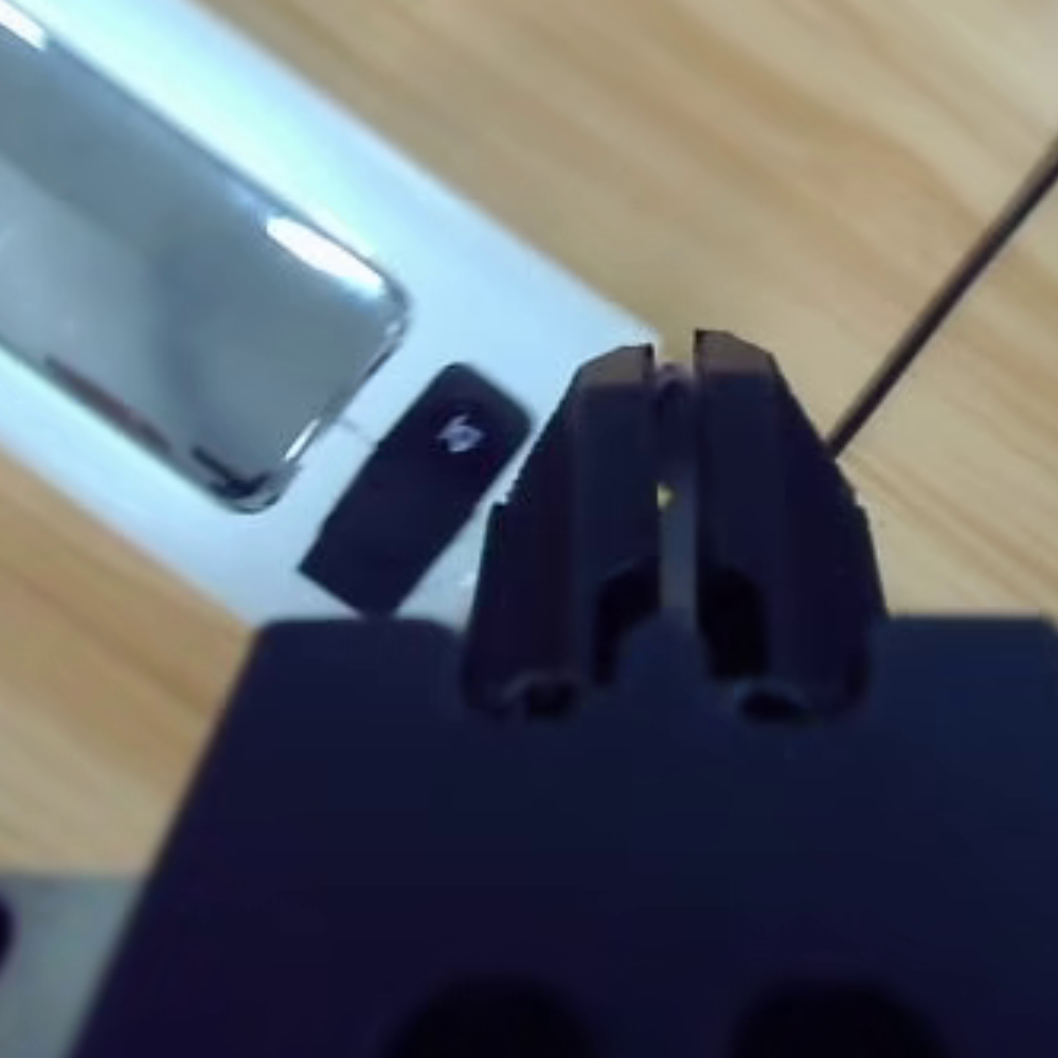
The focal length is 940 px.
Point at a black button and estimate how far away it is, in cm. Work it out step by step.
Pixel: (459, 433)
Endpoints: (341, 596), (492, 384)
Apparent size = sqrt((492 - 341)^2 + (596 - 384)^2) = 260 px
True size: about 4.6 cm
Distance from the camera = focal length * true size / apparent size = 940 * 4.6 / 260 = 16.6 cm
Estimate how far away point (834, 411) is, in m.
0.398
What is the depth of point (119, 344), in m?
0.168
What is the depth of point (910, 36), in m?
0.410
